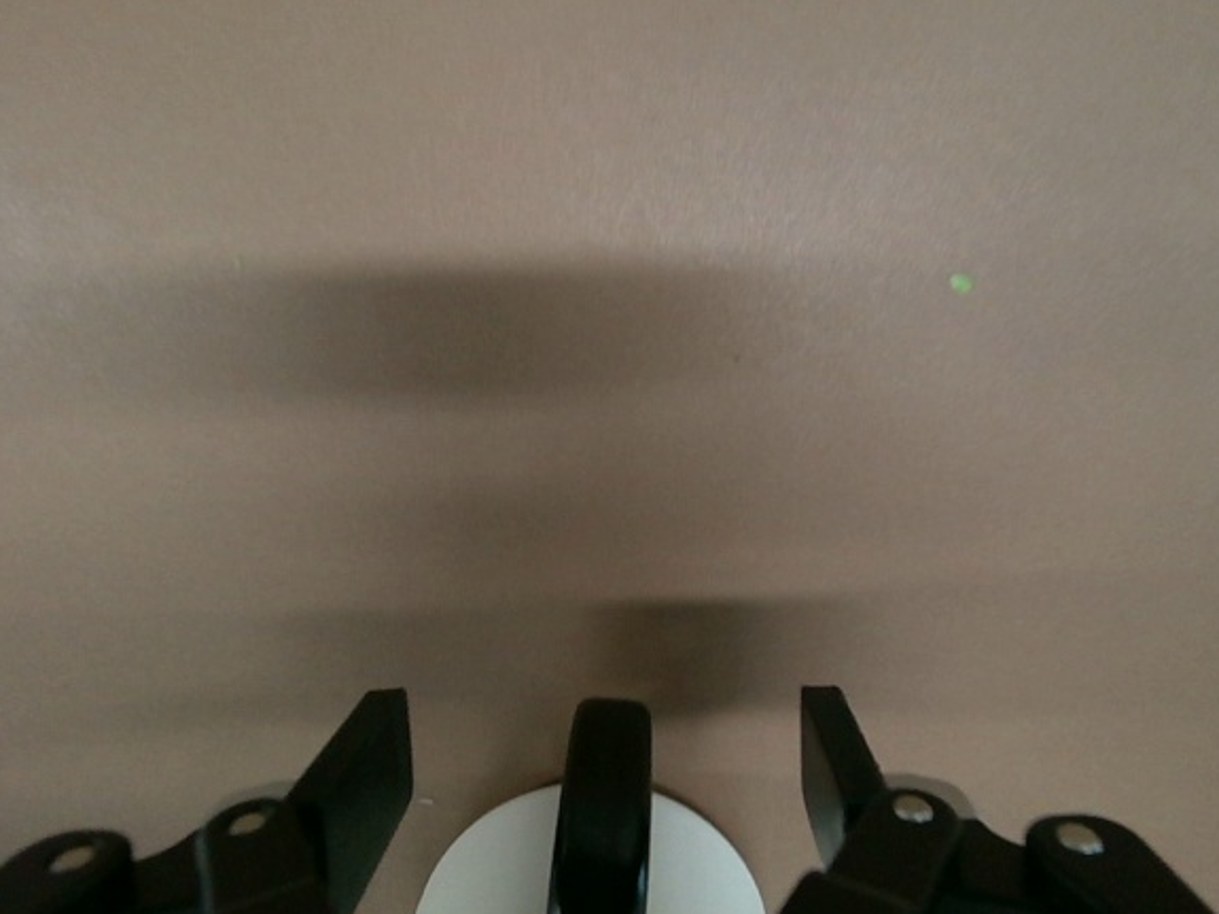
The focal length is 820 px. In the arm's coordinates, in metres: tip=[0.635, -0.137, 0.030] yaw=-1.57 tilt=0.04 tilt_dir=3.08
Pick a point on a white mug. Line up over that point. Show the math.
White mug: at (702, 879)
Going straight down, the gripper lands at: (606, 694)
Offset right in the image: about 0.021 m
Offset up in the image: about -0.059 m
Image right, in the arm's axes = (cos(yaw), sin(yaw)) = (cos(-1.57), sin(-1.57)) = (0.001, -1.000)
Image up, in the arm's axes = (-sin(yaw), cos(yaw)) = (1.000, 0.001)
Move = offset right * image right + offset up * image up = 0.021 * (0.001, -1.000) + (-0.059) * (1.000, 0.001) = (-0.059, -0.021) m
Goal = tip + move = (0.635, -0.137) + (-0.059, -0.021) = (0.576, -0.158) m
Length of the move = sqrt((-0.059)^2 + (-0.021)^2) = 0.063 m
Already lined up (within 0.02 m)? 0.063 >= 0.02, so no
